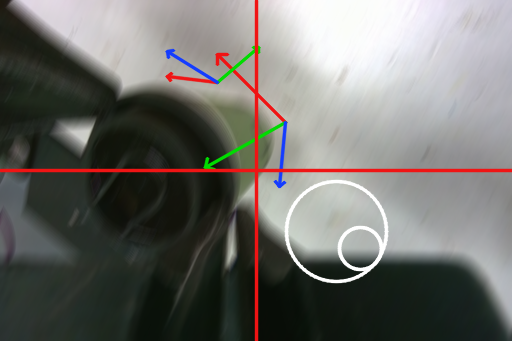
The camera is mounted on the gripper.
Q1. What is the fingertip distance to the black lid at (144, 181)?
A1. 4.5 cm

